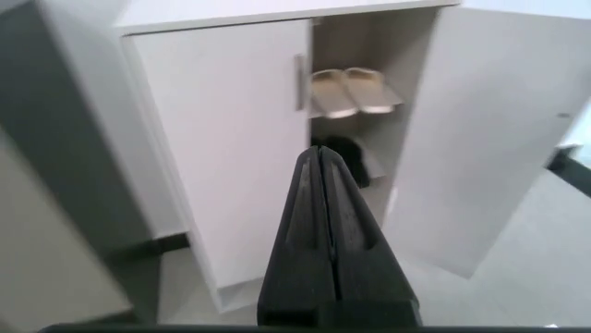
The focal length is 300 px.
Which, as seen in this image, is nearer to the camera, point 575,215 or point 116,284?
point 116,284

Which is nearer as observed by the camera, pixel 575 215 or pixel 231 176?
pixel 231 176

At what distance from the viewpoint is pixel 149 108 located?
0.435 metres

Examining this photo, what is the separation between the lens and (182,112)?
17.80 inches

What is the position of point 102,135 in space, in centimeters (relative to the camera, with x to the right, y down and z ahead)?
(-43.8, -8.0, 68.2)

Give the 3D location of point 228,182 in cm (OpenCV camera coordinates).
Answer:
(-12.2, 2.2, 55.5)

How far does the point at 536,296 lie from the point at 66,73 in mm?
1286

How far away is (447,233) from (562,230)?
1.780ft

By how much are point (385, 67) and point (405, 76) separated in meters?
0.082

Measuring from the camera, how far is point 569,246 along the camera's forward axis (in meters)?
0.926

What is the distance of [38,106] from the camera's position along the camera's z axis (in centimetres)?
46.9

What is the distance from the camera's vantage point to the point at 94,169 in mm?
617

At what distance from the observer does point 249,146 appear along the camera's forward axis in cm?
51.9

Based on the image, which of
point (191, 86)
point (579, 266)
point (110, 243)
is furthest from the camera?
point (579, 266)

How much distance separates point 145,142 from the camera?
726 mm

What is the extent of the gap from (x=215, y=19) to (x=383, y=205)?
1.867 feet

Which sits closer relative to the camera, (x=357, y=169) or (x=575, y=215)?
(x=357, y=169)

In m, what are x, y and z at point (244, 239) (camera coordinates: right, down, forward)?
(-0.111, 0.150, 0.661)

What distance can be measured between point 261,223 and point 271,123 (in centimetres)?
23.9

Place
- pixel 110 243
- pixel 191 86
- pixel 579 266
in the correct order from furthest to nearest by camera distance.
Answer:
pixel 579 266, pixel 110 243, pixel 191 86

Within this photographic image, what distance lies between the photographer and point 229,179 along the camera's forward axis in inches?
21.69

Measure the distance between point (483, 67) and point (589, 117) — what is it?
109.3cm

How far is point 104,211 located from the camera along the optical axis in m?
0.628
